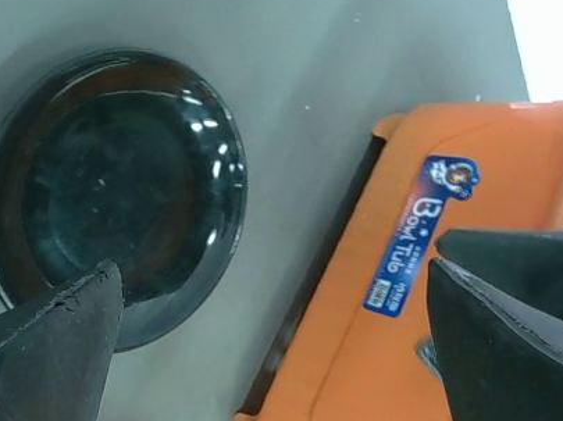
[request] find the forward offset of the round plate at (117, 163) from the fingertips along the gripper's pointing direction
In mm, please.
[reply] About 104 millimeters, forward only.
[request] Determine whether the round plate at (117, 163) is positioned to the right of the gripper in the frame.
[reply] no
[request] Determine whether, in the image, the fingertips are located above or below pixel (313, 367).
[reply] The fingertips appear above pixel (313, 367) in the image.
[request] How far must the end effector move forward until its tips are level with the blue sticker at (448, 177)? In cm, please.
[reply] It's 16.2 centimeters.
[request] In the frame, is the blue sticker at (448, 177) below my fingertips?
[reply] No.
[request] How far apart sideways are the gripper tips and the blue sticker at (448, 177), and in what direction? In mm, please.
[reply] 115 millimeters to the right to line up with the blue sticker at (448, 177).
